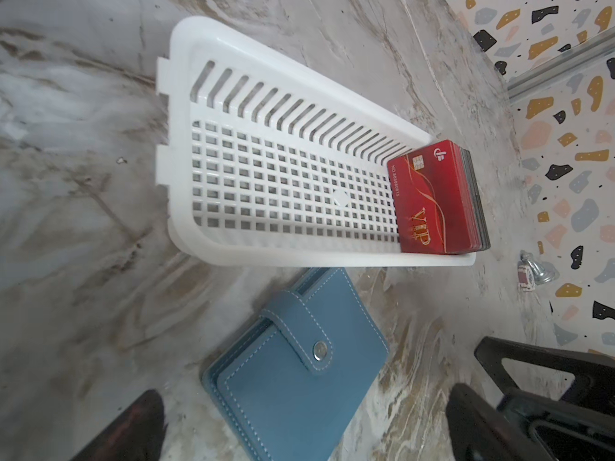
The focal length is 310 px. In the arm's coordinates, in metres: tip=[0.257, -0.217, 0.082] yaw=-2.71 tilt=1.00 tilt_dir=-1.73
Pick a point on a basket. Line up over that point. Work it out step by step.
Basket: pixel (197, 40)
Going straight down, the gripper lands at: (201, 385)
Offset right in the picture ≈ -0.033 m
Offset up in the picture ≈ 0.136 m
Picture right, in the arm's axes = (cos(yaw), sin(yaw)) = (cos(-2.71), sin(-2.71)) = (-0.908, -0.418)
Picture up, in the arm's axes = (-sin(yaw), cos(yaw)) = (0.418, -0.908)
Move = offset right * picture right + offset up * picture up = -0.033 * (-0.908, -0.418) + 0.136 * (0.418, -0.908) = (0.087, -0.110) m
Goal = tip + move = (0.257, -0.217) + (0.087, -0.110) = (0.344, -0.327) m
Distance to move = sqrt(0.087^2 + (-0.110)^2) = 0.140 m
Already lined up (within 0.02 m)? 0.140 >= 0.02, so no
